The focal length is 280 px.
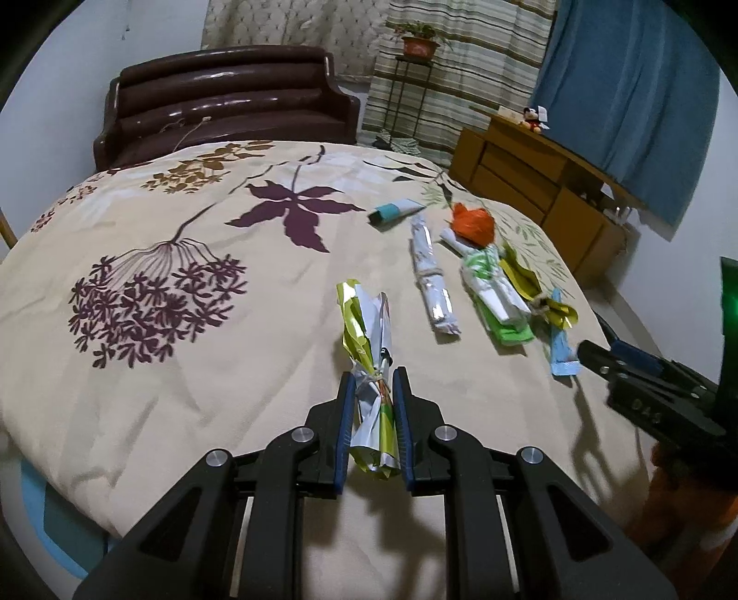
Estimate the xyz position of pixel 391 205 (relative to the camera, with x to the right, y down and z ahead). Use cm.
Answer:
(1.8, -10.1, 25.9)

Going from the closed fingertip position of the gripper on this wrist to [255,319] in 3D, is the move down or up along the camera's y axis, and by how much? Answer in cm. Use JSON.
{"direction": "up", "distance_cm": 3.0}

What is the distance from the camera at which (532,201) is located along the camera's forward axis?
1.375m

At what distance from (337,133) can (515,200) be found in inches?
51.80

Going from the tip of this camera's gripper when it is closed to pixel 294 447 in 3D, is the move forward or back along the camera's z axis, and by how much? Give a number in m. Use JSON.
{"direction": "back", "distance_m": 0.059}

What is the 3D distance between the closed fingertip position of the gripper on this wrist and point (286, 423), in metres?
0.046

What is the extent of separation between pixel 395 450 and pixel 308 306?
11.0 centimetres

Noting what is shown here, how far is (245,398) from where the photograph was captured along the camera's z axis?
4.97 inches

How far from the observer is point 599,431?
0.470ft

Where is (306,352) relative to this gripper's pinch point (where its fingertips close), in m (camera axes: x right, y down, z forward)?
(-0.037, -0.012, 0.023)

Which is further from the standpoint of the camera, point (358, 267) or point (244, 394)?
point (358, 267)

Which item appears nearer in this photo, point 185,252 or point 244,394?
point 244,394

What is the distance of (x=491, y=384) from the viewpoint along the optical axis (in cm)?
16.1

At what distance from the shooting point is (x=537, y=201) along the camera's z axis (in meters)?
1.342

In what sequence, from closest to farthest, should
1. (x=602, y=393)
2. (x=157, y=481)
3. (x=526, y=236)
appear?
1. (x=157, y=481)
2. (x=602, y=393)
3. (x=526, y=236)

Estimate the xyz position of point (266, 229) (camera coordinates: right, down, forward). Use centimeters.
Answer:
(-9.0, -6.9, 22.2)

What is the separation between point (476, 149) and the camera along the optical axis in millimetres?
1681

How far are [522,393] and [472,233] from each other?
0.485ft

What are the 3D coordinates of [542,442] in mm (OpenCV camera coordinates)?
(103, 80, 136)

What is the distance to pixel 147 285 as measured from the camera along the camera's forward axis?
155 mm

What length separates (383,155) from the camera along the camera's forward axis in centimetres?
46.4

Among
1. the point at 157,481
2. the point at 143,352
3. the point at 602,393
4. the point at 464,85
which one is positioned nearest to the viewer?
the point at 157,481

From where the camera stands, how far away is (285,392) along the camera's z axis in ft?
0.440

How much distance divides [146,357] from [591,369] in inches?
11.29

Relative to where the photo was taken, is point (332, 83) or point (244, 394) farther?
point (332, 83)

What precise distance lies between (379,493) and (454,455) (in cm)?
6.2

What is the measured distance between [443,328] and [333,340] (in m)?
0.070
